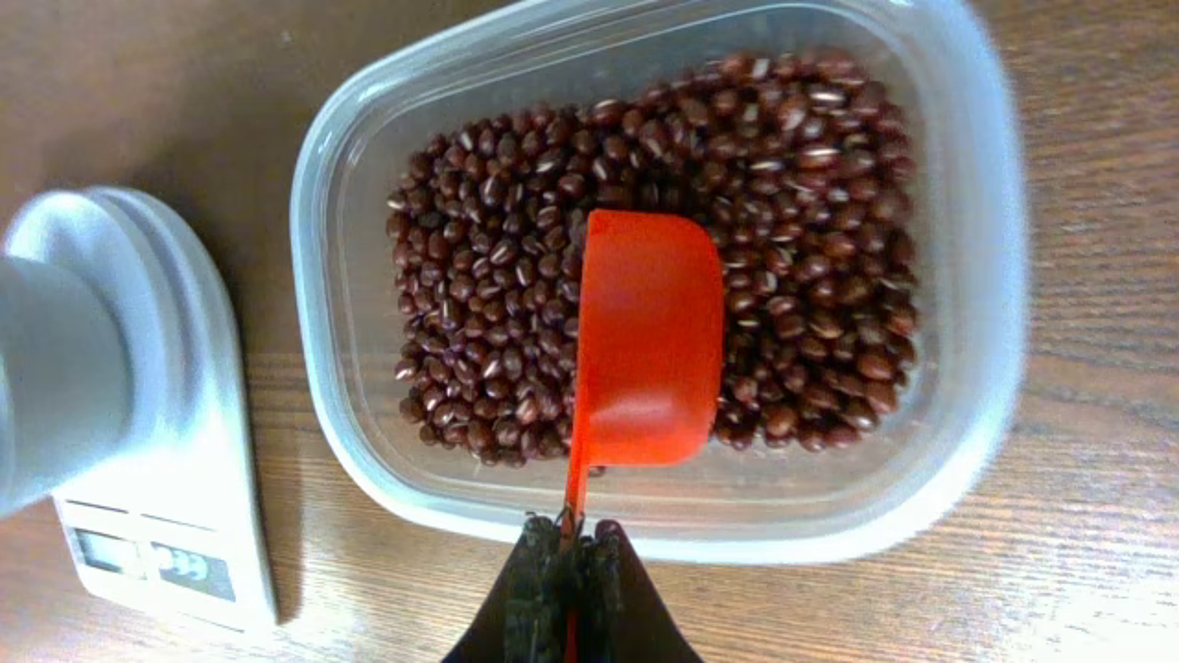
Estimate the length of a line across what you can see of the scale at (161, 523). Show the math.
True size: about 21.5 cm
Edge pixels: (102, 188), (183, 613)
Size in pixels = sqrt((183 - 102)^2 + (613 - 188)^2) = 433 px
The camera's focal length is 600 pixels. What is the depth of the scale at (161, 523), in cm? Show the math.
Distance = focal length * true size / size in pixels = 600 * 21.5 / 433 = 29.8 cm
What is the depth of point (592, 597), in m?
0.067
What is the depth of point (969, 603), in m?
0.165
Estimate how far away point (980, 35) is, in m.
0.093
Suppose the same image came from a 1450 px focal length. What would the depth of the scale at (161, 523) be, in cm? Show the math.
Distance = focal length * true size / size in pixels = 1450 * 21.5 / 433 = 72.0 cm
